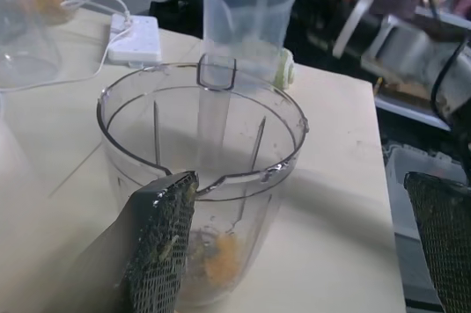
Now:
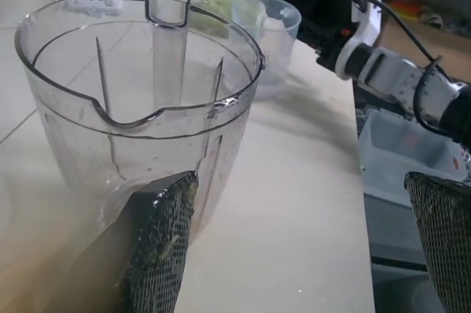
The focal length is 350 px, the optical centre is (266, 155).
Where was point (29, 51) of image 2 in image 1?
[105, 119]
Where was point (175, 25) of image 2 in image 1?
[222, 88]
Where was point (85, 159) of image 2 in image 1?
hidden
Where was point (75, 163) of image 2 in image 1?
hidden
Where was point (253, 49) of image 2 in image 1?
[295, 112]
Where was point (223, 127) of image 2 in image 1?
[273, 188]
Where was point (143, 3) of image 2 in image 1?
[194, 69]
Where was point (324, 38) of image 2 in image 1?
moved
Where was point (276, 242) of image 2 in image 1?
[312, 288]
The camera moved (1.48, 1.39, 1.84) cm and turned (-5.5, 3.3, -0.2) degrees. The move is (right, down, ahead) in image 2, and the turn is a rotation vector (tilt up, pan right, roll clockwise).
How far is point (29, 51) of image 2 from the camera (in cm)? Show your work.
Match in image 1: (105, 119)
Lens distortion: small
With the camera's turn undone = (105, 119) rotated by (5.5, -3.3, 0.2) degrees = (77, 82)
Shift in x = 77 - 29 = 48 px
Pixels from centre = 77 - 266 = -189 px
Depth = (focal length * move right - pixels from centre * move ahead) / shift = (350 * 1.48 - (-189) * 1.84) / 48 = (518 - (-347.76)) / 48 = 865.76 / 48 = 18.0 cm
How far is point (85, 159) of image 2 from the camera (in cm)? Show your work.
Match in image 1: hidden, so can't triangulate
Estimated depth ≈ 18.0 cm
